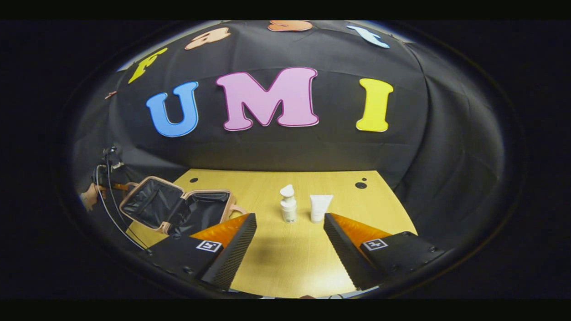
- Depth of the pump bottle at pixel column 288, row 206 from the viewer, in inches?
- It's roughly 14.2 in from the lens.
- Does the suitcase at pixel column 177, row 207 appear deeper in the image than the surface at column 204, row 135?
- no
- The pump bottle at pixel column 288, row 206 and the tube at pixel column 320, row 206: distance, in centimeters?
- Just about 8.9 cm.
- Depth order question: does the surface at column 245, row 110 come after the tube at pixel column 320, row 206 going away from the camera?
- yes
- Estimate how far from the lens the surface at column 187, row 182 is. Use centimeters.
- Looks like 61.7 cm.
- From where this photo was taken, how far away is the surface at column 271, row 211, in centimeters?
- About 46.2 cm.
